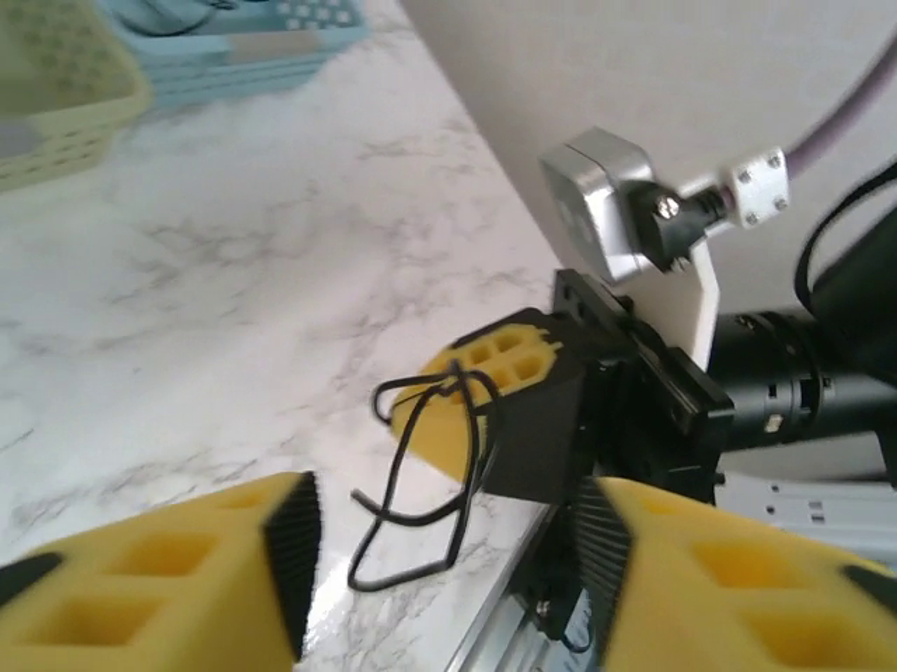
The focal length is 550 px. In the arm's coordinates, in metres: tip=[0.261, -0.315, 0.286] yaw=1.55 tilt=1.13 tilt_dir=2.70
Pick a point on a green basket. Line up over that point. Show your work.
Green basket: at (73, 84)
Going straight down, the gripper lands at: (109, 564)
Error right in the image ≈ -0.094 m
Error up in the image ≈ 0.255 m
Image right, in the arm's axes = (cos(yaw), sin(yaw)) = (cos(1.55), sin(1.55)) = (0.021, 1.000)
Image up, in the arm's axes = (-sin(yaw), cos(yaw)) = (-1.000, 0.021)
Move = error right × image right + error up × image up = -0.094 × (0.021, 1.000) + 0.255 × (-1.000, 0.021) = (-0.257, -0.089) m
Goal = tip + move = (0.261, -0.315) + (-0.257, -0.089) = (0.004, -0.404) m
Length of the move = √((-0.257)² + (-0.089)²) = 0.272 m
Lined up before moving (within 0.02 m)? 0.272 ≥ 0.02, so no
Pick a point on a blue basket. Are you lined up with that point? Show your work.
Blue basket: at (259, 48)
Going straight down, the gripper lands at: (109, 564)
Error right in the image ≈ -0.012 m (measured parallel to the ground, though from here the point appears right of the landing spot)
Error up in the image ≈ 0.305 m
Image right, in the arm's axes = (cos(yaw), sin(yaw)) = (cos(1.55), sin(1.55)) = (0.021, 1.000)
Image up, in the arm's axes = (-sin(yaw), cos(yaw)) = (-1.000, 0.021)
Move = error right × image right + error up × image up = -0.012 × (0.021, 1.000) + 0.305 × (-1.000, 0.021) = (-0.305, -0.006) m
Goal = tip + move = (0.261, -0.315) + (-0.305, -0.006) = (-0.044, -0.321) m
Length of the move = √((-0.305)² + (-0.006)²) = 0.305 m
Lined up (within 0.02 m)? 0.305 ≥ 0.02, so no
